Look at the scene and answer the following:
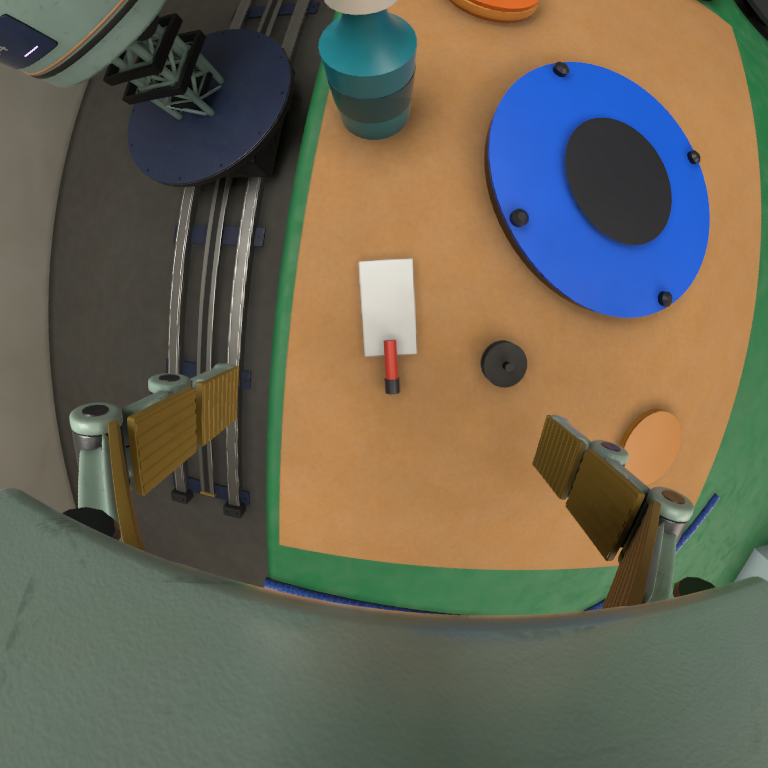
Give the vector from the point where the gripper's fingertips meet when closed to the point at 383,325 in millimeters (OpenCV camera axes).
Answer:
(-4, -73, 136)

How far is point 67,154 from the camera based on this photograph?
2.884 ft

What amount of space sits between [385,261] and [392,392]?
122 mm

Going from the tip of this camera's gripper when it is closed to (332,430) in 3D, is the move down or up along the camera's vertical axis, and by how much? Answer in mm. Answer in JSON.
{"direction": "down", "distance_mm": 29}

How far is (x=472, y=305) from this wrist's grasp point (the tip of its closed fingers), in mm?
182

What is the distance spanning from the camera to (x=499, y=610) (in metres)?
0.44

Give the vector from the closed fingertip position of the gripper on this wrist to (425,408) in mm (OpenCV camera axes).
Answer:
(37, 6, 161)

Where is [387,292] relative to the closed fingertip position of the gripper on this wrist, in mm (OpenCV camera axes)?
(-1, -103, 128)

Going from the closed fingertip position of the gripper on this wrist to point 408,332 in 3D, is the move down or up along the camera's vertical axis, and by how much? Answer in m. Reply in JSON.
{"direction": "up", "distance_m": 0.067}

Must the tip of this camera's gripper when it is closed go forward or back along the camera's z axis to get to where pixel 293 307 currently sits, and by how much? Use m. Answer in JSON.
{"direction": "forward", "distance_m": 0.138}

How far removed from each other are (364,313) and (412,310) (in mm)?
44

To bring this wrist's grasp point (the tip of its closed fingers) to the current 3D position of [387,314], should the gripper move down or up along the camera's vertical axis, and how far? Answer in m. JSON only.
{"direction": "up", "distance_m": 0.083}

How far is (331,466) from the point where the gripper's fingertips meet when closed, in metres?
0.20

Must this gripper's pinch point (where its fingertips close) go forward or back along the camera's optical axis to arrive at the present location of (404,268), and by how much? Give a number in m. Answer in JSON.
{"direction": "forward", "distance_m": 0.122}

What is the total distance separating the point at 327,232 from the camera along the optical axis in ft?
1.04

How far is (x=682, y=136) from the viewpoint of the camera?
24.6 cm

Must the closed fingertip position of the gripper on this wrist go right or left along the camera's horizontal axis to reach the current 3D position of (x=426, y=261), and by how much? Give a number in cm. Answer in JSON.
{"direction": "right", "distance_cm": 3.5}

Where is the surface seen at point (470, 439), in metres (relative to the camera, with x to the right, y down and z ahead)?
(0.090, 0.058, 0.368)

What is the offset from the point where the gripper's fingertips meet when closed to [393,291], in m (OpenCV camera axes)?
(0.005, -0.104, 0.128)

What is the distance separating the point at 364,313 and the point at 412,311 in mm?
44
